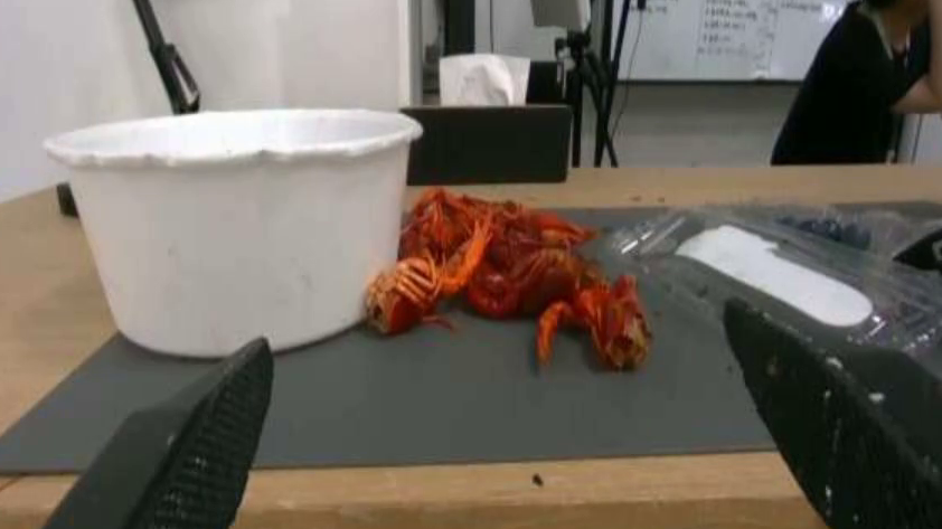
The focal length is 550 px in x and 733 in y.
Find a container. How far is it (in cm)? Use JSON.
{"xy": [238, 226], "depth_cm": 28.1}
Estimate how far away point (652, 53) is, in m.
2.662
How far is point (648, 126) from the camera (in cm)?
294.2
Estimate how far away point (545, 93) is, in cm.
253.6
